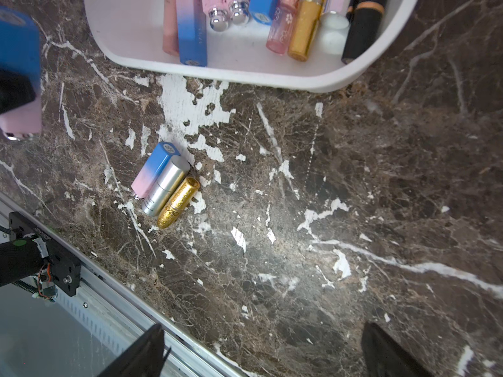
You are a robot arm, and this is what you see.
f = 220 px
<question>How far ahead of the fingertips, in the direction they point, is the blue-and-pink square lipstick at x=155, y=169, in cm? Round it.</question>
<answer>16 cm ahead.</answer>
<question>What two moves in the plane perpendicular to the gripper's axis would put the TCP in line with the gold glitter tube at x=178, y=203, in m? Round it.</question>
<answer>You'd move 0.10 m left and 0.03 m down.</answer>
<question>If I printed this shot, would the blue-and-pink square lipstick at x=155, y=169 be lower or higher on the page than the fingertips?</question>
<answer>In the shot, the blue-and-pink square lipstick at x=155, y=169 appears higher than the fingertips.</answer>
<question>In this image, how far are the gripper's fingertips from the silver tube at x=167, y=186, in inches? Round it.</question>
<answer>7 in.</answer>
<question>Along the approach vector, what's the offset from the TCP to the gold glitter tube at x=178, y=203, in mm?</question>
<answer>About 147 mm.</answer>
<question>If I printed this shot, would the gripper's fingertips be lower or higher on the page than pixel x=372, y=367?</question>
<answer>The gripper's fingertips are higher in the shot.</answer>
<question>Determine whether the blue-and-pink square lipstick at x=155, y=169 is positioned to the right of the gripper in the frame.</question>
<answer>no</answer>
